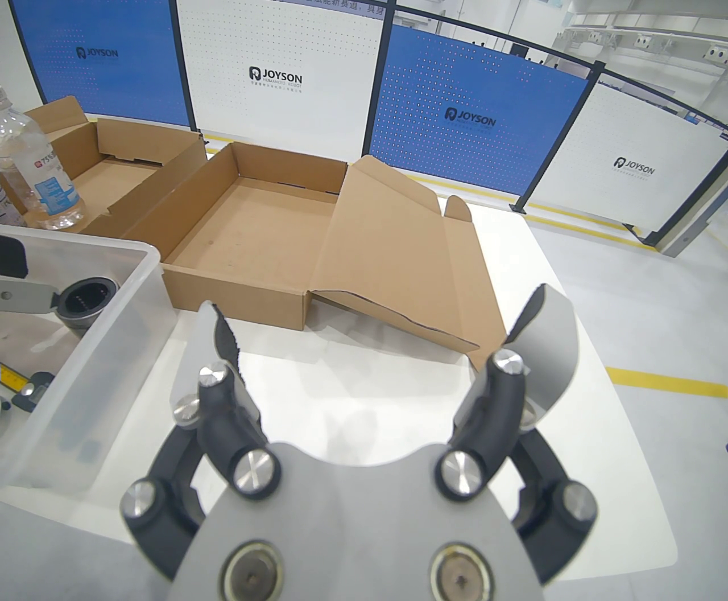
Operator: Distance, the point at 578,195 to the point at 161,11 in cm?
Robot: The distance of the point at 578,195 from the point at 161,11 is about 356 cm.
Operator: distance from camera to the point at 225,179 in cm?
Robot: The camera's distance to the point at 225,179 comes out to 47 cm.
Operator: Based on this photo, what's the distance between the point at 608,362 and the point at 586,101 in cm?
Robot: The point at 608,362 and the point at 586,101 are 181 cm apart.
